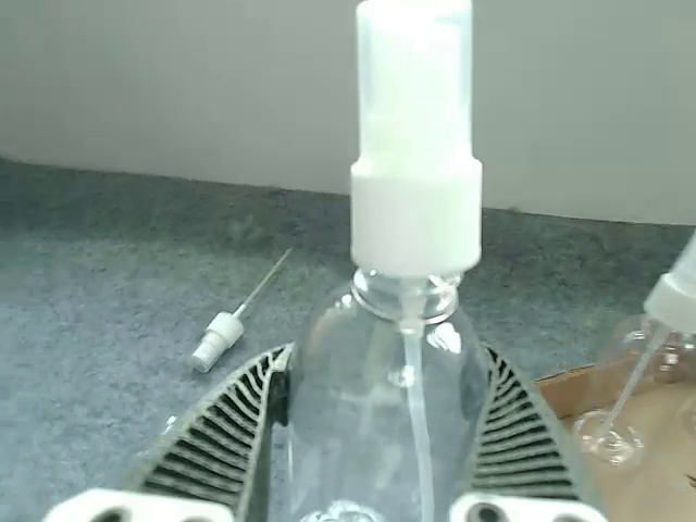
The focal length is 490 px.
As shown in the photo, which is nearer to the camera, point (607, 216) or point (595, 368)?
point (595, 368)

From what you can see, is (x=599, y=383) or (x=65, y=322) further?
(x=65, y=322)

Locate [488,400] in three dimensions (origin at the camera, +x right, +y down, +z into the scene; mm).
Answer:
(24, 26, 93)

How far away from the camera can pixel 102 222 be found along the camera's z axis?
0.498 meters

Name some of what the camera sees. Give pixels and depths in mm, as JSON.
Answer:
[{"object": "bottle", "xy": [371, 434], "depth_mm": 89}]

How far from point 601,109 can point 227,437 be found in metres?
0.391

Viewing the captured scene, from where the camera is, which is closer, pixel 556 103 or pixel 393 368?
pixel 393 368

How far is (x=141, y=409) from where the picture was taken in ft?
1.072

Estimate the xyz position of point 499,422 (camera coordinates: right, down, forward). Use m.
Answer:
(0.026, 0.030, 0.091)

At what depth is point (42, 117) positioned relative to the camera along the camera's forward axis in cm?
55.6

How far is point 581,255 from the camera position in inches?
16.06

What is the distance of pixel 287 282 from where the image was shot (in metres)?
0.411

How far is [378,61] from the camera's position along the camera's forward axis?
0.239 ft

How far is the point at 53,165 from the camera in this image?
597mm

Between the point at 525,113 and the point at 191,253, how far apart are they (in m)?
0.314

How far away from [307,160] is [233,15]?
0.464 feet

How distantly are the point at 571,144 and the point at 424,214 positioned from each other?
0.380 meters

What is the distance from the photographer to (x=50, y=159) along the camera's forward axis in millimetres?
596
